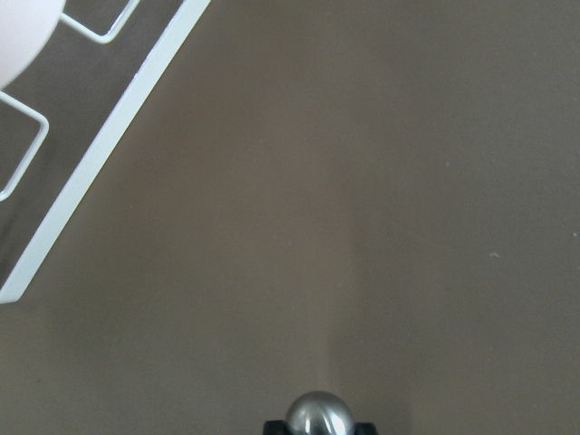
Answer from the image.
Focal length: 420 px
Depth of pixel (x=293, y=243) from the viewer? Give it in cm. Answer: 18.6 cm.
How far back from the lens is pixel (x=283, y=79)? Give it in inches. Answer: 7.5 in.
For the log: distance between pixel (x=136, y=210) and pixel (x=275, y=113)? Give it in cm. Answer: 7.9 cm.
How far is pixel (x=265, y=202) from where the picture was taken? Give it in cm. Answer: 18.9 cm.
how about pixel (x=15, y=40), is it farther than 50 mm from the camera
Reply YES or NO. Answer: YES.
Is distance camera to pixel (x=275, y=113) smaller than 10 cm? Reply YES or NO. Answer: NO.
